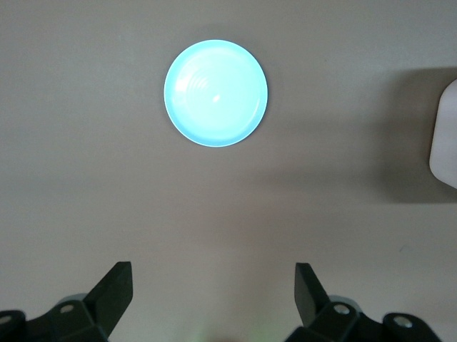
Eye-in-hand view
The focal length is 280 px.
**How wide is the blue plate from the gripper's point of view?**
18.9 centimeters.

**Estimate the camera's range to the blue plate.**
50.7 centimeters.

